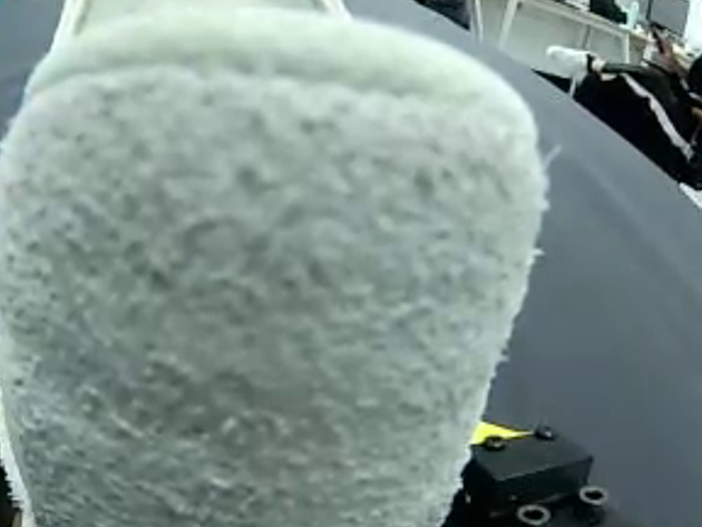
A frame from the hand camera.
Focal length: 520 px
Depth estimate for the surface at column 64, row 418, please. The surface at column 64, row 418 has a depth from the camera of 0.047 metres.
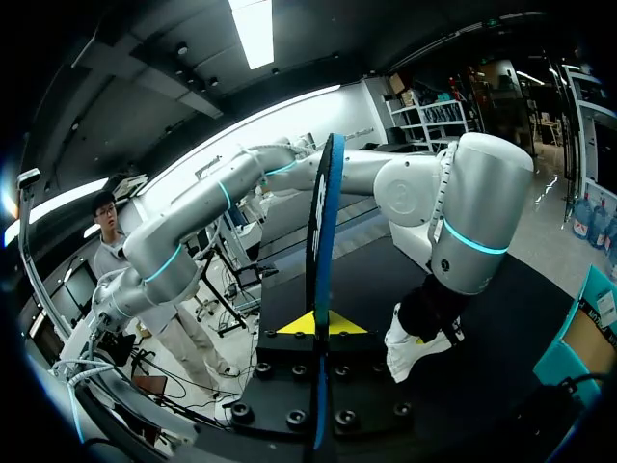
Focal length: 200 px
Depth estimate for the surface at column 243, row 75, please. The surface at column 243, row 75 has a depth from the camera of 2.863 metres.
